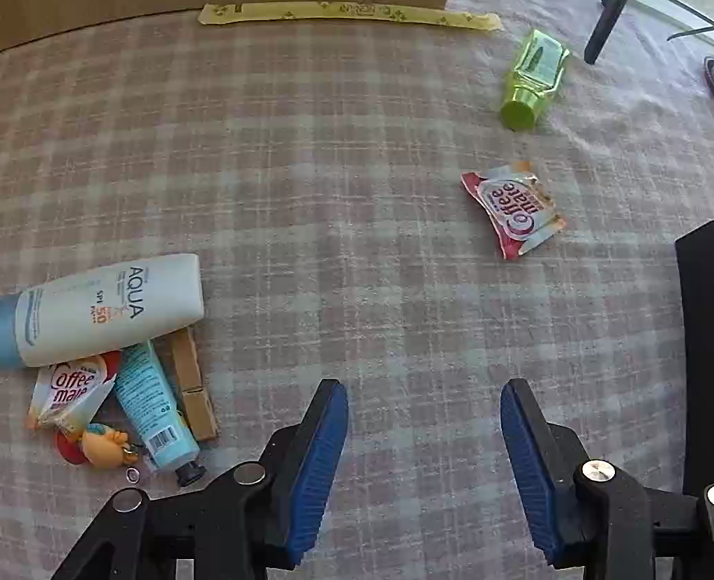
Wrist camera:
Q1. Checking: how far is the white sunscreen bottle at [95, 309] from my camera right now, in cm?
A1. 17.7 centimetres

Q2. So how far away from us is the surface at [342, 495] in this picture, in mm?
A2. 191 millimetres

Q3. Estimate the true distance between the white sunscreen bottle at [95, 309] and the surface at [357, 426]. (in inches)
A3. 5.5 inches

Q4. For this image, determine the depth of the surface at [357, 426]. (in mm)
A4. 202 millimetres

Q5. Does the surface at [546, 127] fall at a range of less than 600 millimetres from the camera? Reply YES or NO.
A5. YES

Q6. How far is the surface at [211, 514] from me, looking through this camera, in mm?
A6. 71 millimetres

